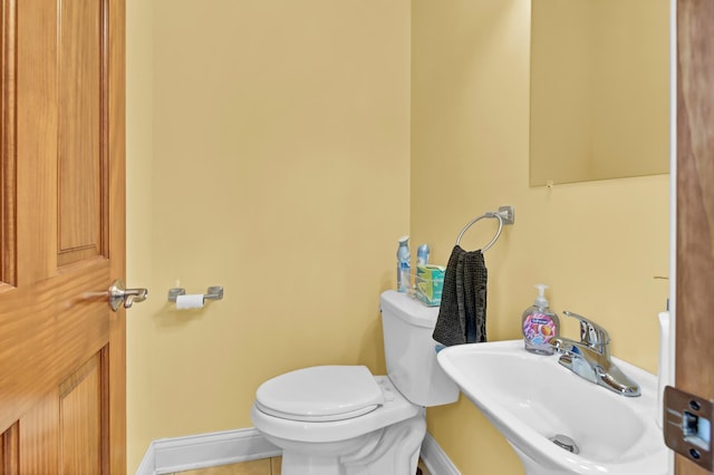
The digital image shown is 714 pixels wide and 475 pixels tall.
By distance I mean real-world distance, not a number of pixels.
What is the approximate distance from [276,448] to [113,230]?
1.39m

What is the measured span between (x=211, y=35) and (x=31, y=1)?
4.36 ft

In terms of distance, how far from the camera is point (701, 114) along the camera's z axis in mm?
277

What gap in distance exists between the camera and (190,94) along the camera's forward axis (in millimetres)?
1687

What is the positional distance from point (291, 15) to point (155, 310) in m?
1.40

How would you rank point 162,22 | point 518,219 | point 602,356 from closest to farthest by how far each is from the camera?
point 602,356 < point 518,219 < point 162,22

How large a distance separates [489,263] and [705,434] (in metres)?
1.07

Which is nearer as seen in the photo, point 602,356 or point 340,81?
point 602,356

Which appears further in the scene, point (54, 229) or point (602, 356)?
point (602, 356)

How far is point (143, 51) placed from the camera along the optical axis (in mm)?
1538

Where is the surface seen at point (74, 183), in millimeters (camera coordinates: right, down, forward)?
(-457, -87, 652)

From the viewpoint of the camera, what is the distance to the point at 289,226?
180 cm

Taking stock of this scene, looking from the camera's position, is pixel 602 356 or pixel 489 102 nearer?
pixel 602 356

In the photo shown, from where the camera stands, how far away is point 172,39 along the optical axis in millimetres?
1663

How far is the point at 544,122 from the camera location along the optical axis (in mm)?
1118

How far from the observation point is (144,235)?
1.57 metres

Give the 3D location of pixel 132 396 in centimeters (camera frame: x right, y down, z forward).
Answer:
(-79, 56, 142)

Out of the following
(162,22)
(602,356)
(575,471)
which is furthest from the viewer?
(162,22)

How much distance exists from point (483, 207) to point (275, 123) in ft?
3.22

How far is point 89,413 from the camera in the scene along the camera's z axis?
702 millimetres

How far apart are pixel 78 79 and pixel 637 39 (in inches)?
42.7

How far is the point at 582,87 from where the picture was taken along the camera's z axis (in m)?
1.00

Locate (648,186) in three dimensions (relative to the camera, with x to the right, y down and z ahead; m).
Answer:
(0.59, -0.10, 0.82)
